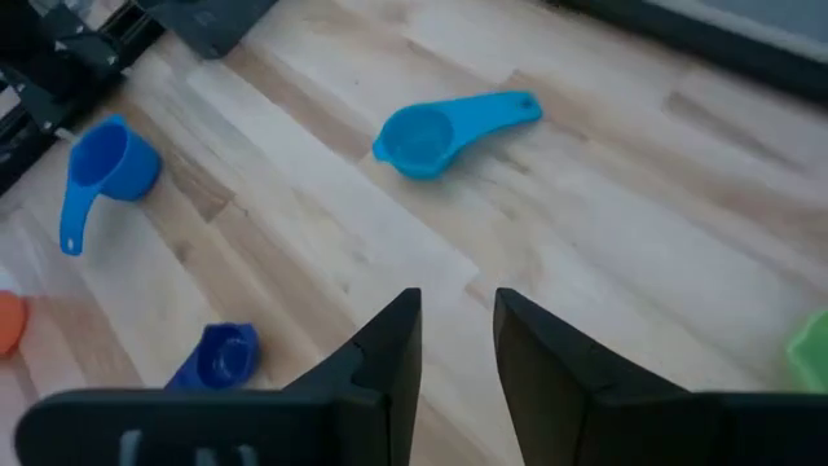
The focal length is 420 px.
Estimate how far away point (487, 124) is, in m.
0.325
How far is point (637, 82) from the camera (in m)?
0.325
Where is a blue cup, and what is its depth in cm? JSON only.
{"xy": [113, 159], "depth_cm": 42.9}
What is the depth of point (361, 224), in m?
0.352
